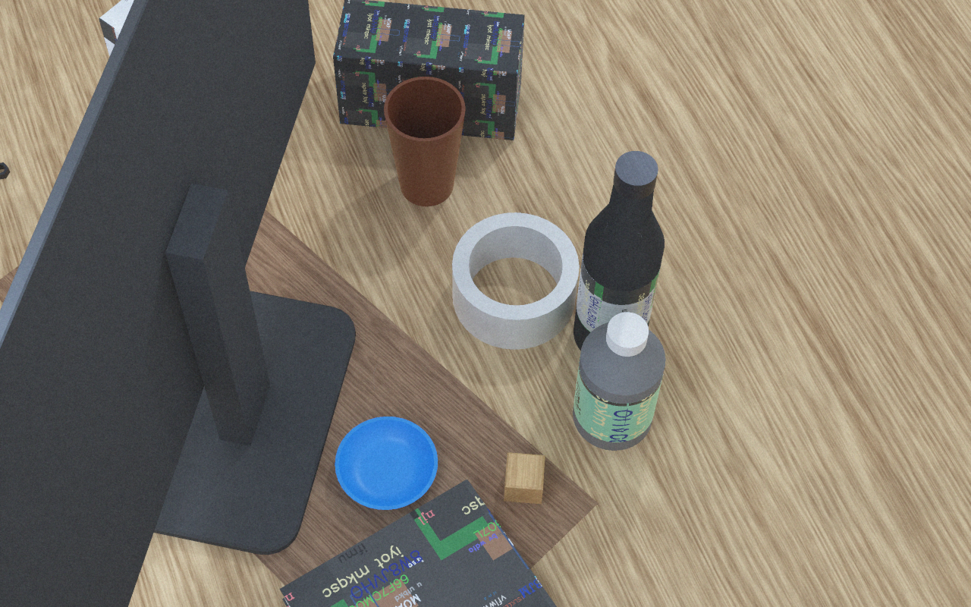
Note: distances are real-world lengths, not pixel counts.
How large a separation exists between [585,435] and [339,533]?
207mm

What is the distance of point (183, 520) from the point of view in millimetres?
1206

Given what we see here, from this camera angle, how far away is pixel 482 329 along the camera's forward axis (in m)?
1.286

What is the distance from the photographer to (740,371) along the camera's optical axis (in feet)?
4.238

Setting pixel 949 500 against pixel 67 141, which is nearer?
pixel 949 500

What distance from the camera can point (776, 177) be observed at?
139.2cm

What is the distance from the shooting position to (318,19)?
1478 mm

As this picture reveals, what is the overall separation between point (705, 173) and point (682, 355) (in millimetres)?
186

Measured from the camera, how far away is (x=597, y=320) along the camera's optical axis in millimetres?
1241

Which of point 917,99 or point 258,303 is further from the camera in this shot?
point 917,99

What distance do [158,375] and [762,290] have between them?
533 mm

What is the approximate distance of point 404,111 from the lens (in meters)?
1.328

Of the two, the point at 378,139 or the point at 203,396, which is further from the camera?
the point at 378,139

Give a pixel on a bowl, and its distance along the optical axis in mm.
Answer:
(386, 463), 1240 mm

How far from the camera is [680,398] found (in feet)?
4.193

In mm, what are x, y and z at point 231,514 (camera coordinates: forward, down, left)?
(1209, 160, 193)

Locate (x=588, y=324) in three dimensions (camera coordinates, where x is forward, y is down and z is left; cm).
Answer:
(125.6, 1.6, -8.1)

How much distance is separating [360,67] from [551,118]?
18.5cm
